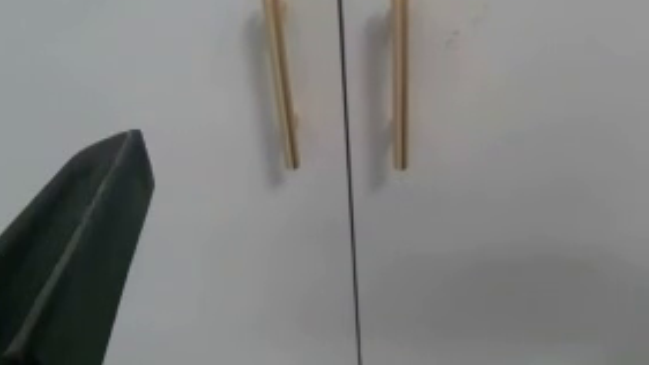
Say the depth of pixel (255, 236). 642 mm
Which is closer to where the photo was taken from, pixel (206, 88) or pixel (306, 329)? Pixel (206, 88)
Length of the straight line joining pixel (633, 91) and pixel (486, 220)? 161 mm
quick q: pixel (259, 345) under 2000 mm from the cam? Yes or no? Yes
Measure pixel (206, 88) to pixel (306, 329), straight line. 289 mm
